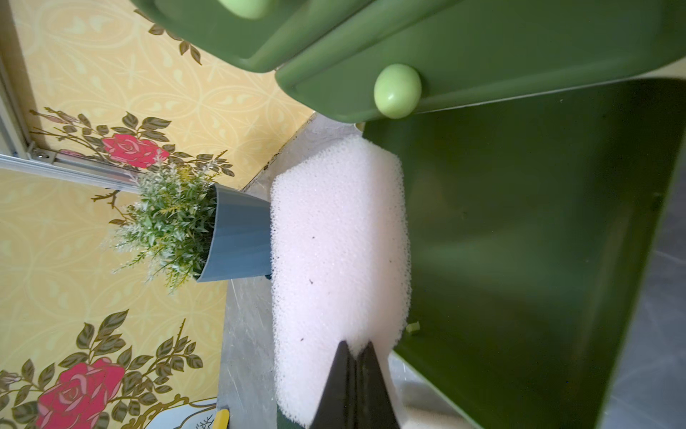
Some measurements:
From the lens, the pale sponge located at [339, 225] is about 10.4 cm away.
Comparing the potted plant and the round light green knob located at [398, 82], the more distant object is the potted plant.
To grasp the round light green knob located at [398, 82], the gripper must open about 2.2 cm.
